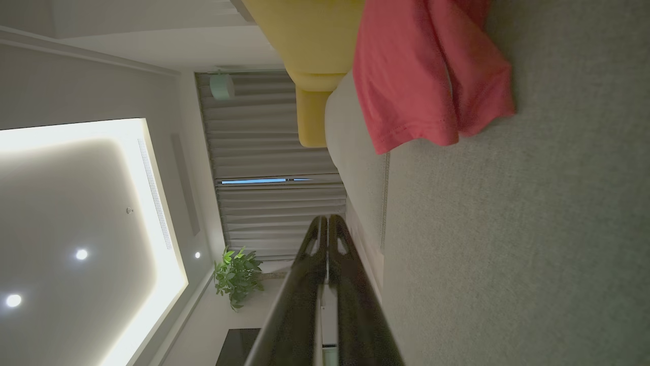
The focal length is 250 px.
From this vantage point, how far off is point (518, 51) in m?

0.13m

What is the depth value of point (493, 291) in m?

0.16m

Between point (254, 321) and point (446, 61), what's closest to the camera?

Point (446, 61)

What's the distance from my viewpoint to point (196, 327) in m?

3.02m

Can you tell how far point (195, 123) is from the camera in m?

3.36m

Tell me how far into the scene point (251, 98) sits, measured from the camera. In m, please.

3.34m

